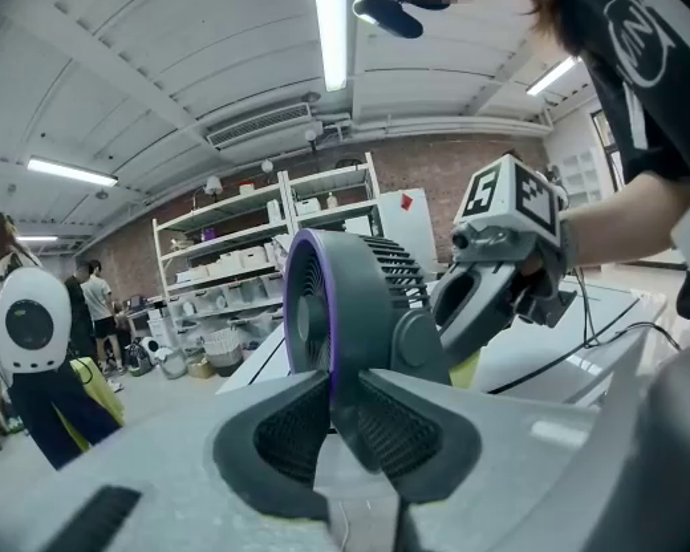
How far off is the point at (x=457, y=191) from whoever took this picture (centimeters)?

Approx. 277.9 centimeters

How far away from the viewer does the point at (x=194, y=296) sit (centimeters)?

Approx. 212.6 centimeters

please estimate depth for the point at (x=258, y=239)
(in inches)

Approx. 105.6 inches

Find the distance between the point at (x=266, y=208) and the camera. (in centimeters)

Approx. 270.8 centimeters

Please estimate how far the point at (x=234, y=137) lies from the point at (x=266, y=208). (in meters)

Approx. 1.057 meters

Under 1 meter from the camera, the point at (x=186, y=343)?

Nope

